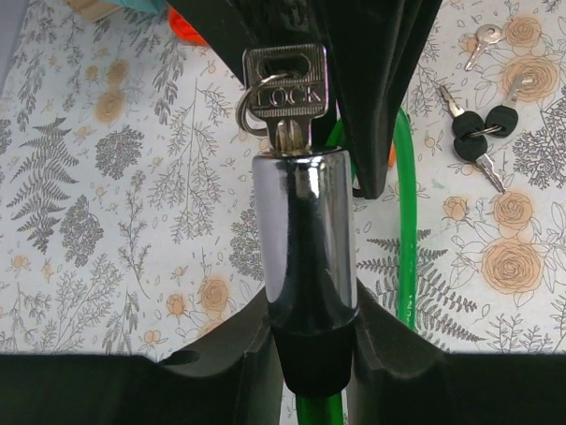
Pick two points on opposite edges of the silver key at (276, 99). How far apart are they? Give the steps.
Real span ≈ 1.7 cm
Opposite edges: (248, 101), (327, 96)
Span in pixels = √((327 - 248)² + (101 - 96)²) = 79 px
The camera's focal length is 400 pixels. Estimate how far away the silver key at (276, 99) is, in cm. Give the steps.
Distance = focal length × real span / span in pixels = 400 × 1.7 / 79 = 8.6 cm
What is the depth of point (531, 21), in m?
0.318
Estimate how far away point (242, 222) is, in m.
0.356
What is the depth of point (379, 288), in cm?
30.9
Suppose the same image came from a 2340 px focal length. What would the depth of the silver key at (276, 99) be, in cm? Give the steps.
Distance = focal length × real span / span in pixels = 2340 × 1.7 / 79 = 50.4 cm
